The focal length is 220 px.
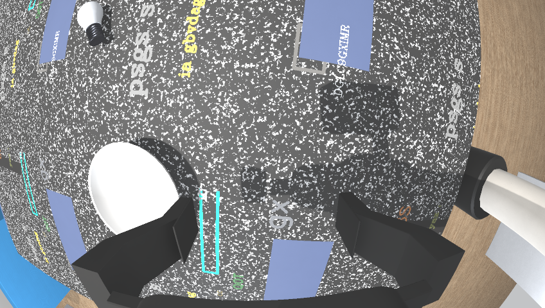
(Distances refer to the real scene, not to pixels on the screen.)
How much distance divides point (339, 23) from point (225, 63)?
0.10 metres

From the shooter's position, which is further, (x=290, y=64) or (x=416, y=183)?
(x=416, y=183)

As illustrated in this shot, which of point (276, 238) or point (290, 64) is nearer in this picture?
point (290, 64)

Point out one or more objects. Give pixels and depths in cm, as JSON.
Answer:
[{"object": "bowl", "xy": [129, 187], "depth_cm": 18.7}, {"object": "bulb", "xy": [92, 22], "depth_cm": 13.0}]

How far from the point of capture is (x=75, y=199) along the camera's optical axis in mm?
194

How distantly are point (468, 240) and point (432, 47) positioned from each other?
180.1cm

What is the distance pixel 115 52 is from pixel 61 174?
169 mm

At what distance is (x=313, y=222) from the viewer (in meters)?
0.20

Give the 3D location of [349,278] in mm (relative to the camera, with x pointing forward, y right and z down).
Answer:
(226, 93, 150)

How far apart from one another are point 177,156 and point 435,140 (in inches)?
9.99

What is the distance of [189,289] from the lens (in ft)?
0.74

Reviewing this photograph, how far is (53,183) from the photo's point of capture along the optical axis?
0.19 metres

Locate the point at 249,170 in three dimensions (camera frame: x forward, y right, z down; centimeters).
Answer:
(18.9, -2.0, 1.4)

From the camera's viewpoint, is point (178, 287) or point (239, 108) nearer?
point (239, 108)

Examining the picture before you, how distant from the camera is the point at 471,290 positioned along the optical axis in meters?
1.34

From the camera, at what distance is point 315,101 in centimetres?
17.6

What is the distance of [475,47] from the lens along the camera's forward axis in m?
0.16

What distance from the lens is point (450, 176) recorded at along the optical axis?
198 millimetres
